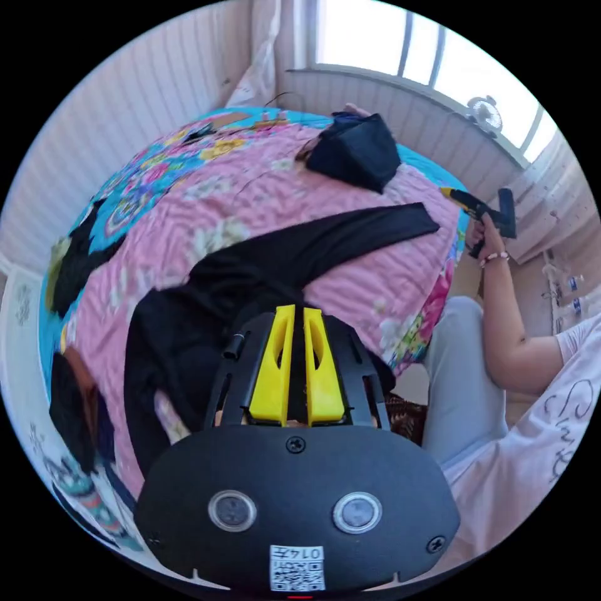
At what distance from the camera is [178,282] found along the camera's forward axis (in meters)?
0.312

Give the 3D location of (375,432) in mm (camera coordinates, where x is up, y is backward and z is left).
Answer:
(-43, -48, -25)

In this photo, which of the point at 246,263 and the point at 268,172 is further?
the point at 268,172

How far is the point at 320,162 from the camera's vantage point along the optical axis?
0.385 meters

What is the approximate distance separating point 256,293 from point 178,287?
0.176 metres

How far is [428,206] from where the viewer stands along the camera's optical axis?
386 mm

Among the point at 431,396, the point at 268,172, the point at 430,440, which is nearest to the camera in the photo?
the point at 430,440

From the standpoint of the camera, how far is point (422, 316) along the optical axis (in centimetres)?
31.9

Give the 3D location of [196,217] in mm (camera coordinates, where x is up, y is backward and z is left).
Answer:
(218, -352, 258)

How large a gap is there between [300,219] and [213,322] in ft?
0.886

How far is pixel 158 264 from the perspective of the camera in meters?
0.318

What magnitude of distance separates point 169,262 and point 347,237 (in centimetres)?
38.6

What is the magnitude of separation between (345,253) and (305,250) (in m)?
0.076

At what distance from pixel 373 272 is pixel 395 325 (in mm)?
109

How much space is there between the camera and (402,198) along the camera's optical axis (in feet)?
1.281

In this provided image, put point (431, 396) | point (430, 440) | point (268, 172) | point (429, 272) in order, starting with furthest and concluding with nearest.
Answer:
1. point (268, 172)
2. point (429, 272)
3. point (431, 396)
4. point (430, 440)

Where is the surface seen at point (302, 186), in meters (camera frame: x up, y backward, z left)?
(0.309, -0.390, -0.002)

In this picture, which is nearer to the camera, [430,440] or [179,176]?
[430,440]

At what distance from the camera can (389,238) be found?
33.4 centimetres

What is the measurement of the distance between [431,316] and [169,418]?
1.854 ft

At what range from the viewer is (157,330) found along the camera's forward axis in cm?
26.3

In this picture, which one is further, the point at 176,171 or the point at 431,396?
the point at 176,171

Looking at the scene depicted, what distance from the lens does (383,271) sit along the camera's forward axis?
317 mm
